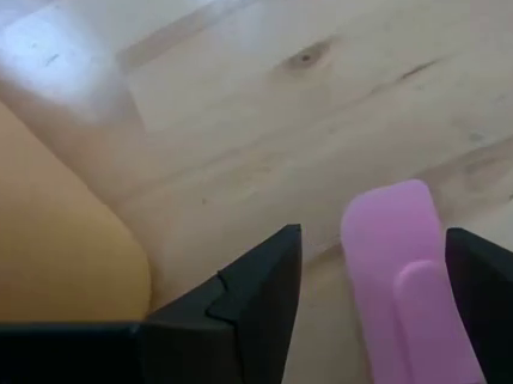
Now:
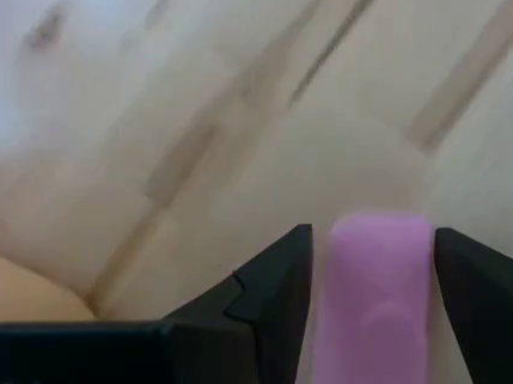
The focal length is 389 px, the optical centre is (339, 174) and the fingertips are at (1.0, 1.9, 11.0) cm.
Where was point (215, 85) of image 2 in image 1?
[444, 154]
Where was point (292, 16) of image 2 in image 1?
out of view
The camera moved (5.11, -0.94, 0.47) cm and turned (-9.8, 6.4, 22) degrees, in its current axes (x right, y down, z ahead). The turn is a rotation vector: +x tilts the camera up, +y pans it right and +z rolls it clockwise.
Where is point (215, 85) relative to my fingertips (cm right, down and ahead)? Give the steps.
Match in image 1: (444, 154)
Lens distortion: small
With the camera's turn undone = (444, 154) rotated by (9.8, -6.4, -22) degrees = (374, 58)
Parallax in x = 374 - 215 = 159 px
Pixels from centre = 374 - 339 = 35 px
Depth = (focal length * move right - pixels from centre * move ahead) / parallax = (389 * 5.11 - 35 * 0.47) / 159 = (1987.79 - 16.45) / 159 = 1971.34 / 159 = 12.4 cm
Right of the camera = (x - centre x) * depth / focal length = (215 - 339) * 12.4 / 389 = -4.0 cm
Down from the camera = (y - centre y) * depth / focal length = (85 - 174) * 12.4 / 389 = -2.8 cm
Offset = (right, down, depth) - fingertips = (-4.0, -2.8, 12.4) - (1.0, 1.9, 11.0) = (-5.0, -4.7, 1.4) cm
Between the fingers? no
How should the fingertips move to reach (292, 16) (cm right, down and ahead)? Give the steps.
Match in image 1: out of view, so can't triangulate
Depth ~ 12.5 cm
Right of the camera = (x - centre x) * depth / focal length = (292 - 339) * 12.5 / 389 = -1.5 cm
Down from the camera = (y - centre y) * depth / focal length = (16 - 174) * 12.5 / 389 = -5.1 cm
Offset = (right, down, depth) - fingertips = (-1.5, -5.1, 12.5) - (1.0, 1.9, 11.0) = (-2.5, -7.0, 1.5) cm
Between the fingers? no
